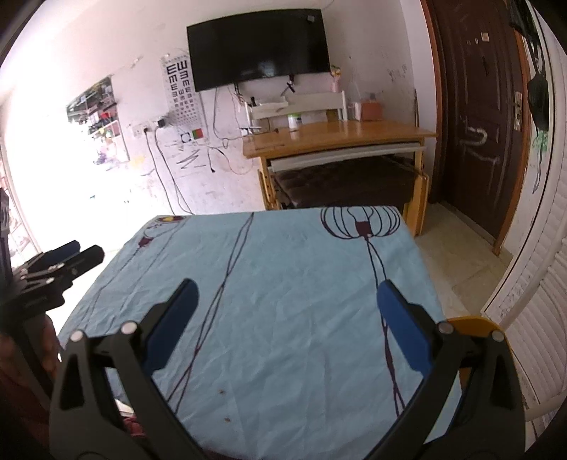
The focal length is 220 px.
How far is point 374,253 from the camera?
0.294 meters

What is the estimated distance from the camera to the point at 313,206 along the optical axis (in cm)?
111.3

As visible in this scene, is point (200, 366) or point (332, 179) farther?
point (332, 179)

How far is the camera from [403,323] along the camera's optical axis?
0.078 metres

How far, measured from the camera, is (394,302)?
0.090 meters

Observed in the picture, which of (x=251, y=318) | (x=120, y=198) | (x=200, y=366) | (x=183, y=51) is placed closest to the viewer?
(x=200, y=366)

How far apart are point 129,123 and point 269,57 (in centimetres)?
118.7

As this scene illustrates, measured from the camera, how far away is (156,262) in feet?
1.131

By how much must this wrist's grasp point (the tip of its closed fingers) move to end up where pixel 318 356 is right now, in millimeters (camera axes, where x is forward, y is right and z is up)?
(53, 29, -93)

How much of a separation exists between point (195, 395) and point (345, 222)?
33.6cm

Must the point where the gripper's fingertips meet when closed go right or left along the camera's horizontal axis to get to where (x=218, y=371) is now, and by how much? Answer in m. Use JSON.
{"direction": "left", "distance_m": 0.071}

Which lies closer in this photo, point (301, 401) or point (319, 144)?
point (301, 401)

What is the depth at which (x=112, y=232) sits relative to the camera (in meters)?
1.670

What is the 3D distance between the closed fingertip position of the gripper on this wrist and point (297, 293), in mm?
139

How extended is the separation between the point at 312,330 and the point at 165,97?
1731mm

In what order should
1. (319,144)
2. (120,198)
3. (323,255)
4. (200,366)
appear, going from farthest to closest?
(120,198) → (319,144) → (323,255) → (200,366)

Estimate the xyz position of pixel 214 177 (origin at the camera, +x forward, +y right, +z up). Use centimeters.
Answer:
(161.2, -56.8, 35.9)

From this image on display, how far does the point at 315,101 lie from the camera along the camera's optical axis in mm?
1430

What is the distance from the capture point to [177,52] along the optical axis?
1068 millimetres

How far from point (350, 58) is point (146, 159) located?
1809mm

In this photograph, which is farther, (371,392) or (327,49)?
(327,49)

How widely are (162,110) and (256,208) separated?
1112 mm

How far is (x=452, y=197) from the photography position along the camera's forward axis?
1551mm

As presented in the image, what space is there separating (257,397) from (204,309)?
0.446 feet

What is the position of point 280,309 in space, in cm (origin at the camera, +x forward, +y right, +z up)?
(24.0, -0.9, -10.0)

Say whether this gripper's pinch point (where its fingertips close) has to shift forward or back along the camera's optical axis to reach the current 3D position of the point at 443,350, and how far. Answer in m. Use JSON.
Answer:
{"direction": "back", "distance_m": 0.078}

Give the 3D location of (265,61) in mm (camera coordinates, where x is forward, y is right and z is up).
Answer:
(1205, -149, 1123)
